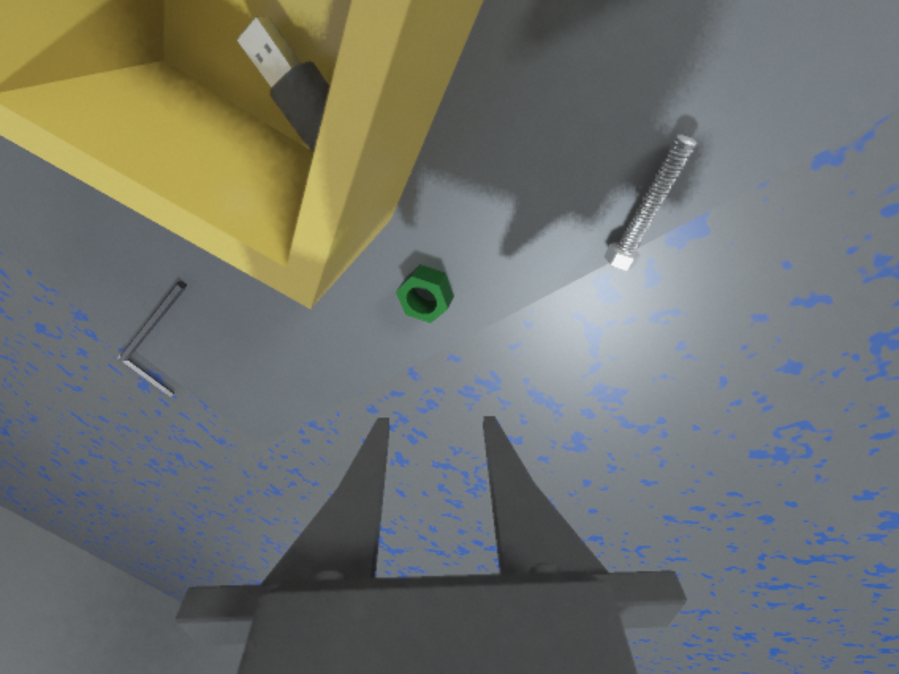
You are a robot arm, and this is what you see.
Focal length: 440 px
<question>What's the horizontal offset of the bolt from the tool tip in this view?
A) 6 centimetres left
B) 6 centimetres right</question>
<answer>B) 6 centimetres right</answer>
<question>Is the plug on the left or right of the gripper as seen in the photo?
A) left
B) right</question>
<answer>A) left</answer>
<question>What is the forward (approach-axis) distance from the jaw tips to the bolt, in centimeters?</question>
<answer>3 centimetres</answer>
<question>How far should the hand move laterally to line up with pixel x=860, y=323?
A) 12 centimetres left
B) 12 centimetres right</question>
<answer>B) 12 centimetres right</answer>
<question>Does reaching the hex key mean moving the hand left or right?
A) left
B) right</question>
<answer>A) left</answer>
